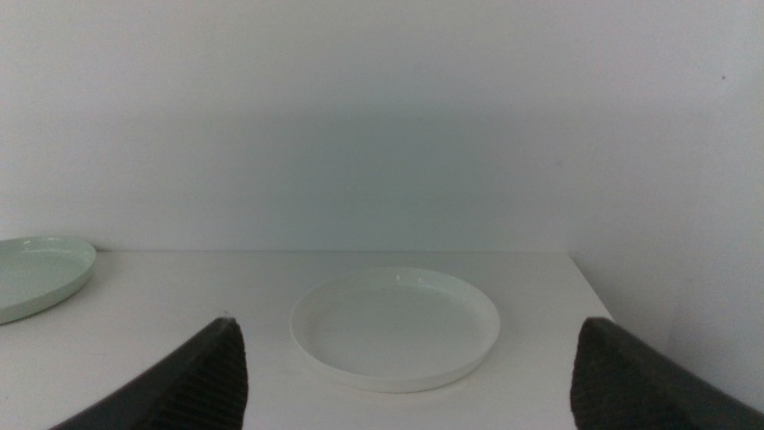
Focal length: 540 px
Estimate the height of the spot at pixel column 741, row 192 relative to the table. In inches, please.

about 4.0 inches

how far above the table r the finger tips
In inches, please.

about 8.0 inches

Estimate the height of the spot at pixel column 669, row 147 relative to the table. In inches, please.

about 5.2 inches

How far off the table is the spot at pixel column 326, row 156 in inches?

about 4.7 inches

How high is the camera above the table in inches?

about 10.8 inches

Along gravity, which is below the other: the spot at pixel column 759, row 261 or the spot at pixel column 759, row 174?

the spot at pixel column 759, row 261

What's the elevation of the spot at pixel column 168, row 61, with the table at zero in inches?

about 8.9 inches

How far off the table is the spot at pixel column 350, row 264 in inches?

about 0.0 inches

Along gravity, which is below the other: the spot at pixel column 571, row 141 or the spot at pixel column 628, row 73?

the spot at pixel column 571, row 141

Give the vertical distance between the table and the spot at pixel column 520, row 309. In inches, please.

about 0.0 inches

